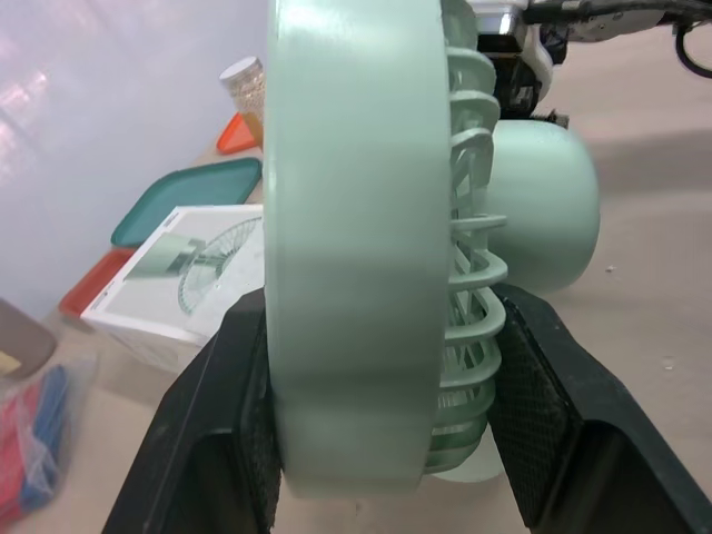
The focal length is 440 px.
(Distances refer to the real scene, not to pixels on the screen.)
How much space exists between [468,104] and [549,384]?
4.4 centimetres

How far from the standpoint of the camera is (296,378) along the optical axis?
61 millimetres

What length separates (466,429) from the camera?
0.07 metres

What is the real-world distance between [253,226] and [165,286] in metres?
0.09

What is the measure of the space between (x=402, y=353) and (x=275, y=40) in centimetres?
4.9

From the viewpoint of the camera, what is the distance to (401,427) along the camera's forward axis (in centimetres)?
6.7

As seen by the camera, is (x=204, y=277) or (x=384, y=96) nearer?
(x=384, y=96)

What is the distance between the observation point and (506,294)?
78mm

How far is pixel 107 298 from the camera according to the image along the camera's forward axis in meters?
0.38

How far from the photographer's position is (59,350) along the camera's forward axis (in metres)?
0.53

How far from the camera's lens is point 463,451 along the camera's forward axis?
7.6cm

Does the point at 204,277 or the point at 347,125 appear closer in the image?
the point at 347,125

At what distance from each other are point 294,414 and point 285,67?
5.0 cm

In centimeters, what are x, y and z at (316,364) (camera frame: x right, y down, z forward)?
(-0.5, 1.3, 6.1)

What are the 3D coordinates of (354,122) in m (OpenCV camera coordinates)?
(0.000, -0.020, 0.059)

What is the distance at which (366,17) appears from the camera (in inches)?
2.49

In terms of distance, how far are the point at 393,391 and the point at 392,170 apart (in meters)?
0.03

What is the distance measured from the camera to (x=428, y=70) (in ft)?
0.20

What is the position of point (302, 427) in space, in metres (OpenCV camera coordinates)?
(-0.008, 0.024, 0.065)

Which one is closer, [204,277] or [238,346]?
[238,346]

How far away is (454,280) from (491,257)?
12mm
